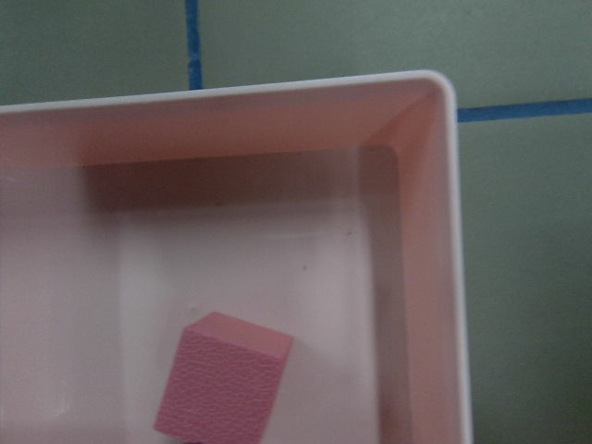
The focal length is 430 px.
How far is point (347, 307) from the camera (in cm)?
30.3
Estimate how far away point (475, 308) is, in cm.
29.8
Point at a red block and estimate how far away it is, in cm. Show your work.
Location: (218, 398)
Edges: (172, 368), (274, 398)
Size in the image = sqrt((274 - 172)^2 + (398 - 368)^2) = 106 px
Real size ≈ 6.2 cm
Distance = focal length * real size / size in the image = 430 * 6.2 / 106 = 25.2 cm
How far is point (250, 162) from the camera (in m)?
0.316
